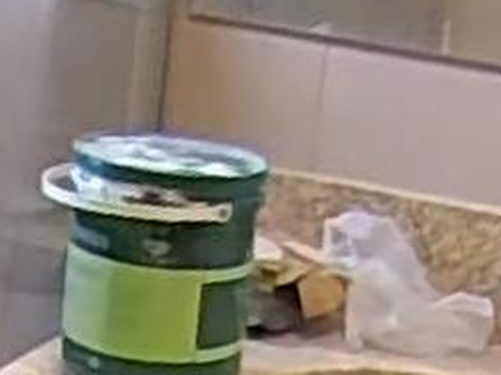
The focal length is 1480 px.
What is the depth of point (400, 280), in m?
1.571
